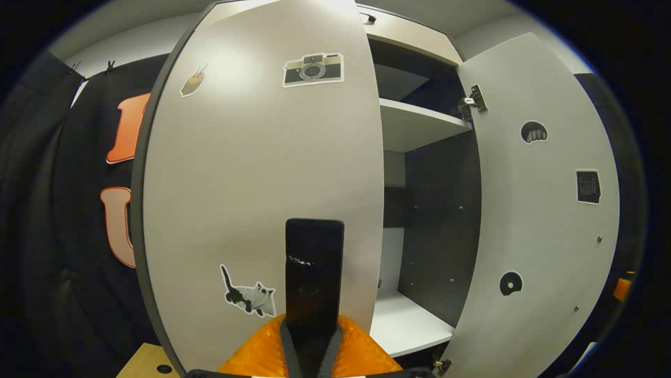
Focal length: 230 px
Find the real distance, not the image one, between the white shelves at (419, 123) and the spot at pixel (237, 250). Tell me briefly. Around 38.8 cm, point to point.
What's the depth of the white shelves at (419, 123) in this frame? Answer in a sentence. The camera is 39.4 cm from the white shelves at (419, 123).
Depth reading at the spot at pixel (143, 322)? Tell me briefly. Looks like 47.9 cm.
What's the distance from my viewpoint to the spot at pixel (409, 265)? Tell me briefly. 57.0 cm, roughly.
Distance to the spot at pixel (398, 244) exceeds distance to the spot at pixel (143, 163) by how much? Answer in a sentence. My estimate is 42.0 cm.
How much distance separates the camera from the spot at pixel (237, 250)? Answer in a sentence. I'd say 20.7 cm.
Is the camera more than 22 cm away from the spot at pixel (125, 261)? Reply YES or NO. YES
